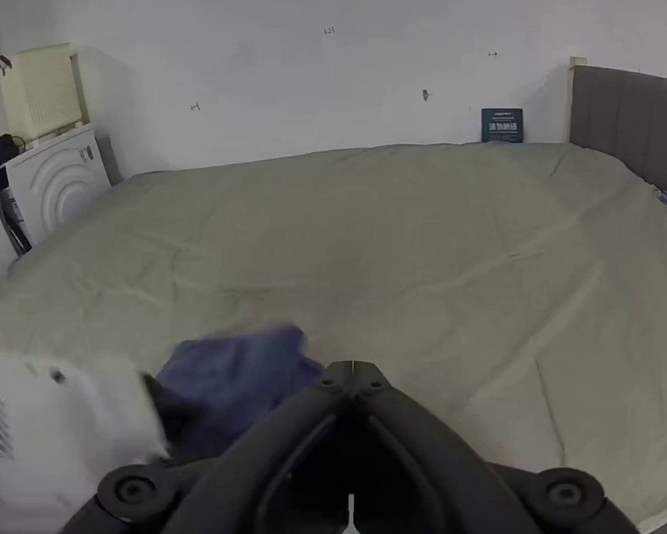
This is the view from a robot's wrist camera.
Please tell me whether point (560, 159) or point (229, 111) is farther from the camera.
Probably point (229, 111).

How far from point (381, 186) is point (600, 285) in cm?
Around 54.0 centimetres, point to point.

What is the true 3D distance from point (560, 159) to point (321, 347) in cm?
It comes to 87.4 centimetres.

What is the Euclidean distance between point (118, 144) and point (583, 109) in cm?
That's roughly 210.8 centimetres.

Work out whether point (583, 109) or point (600, 285) is the more distant one.
The farther one is point (583, 109).

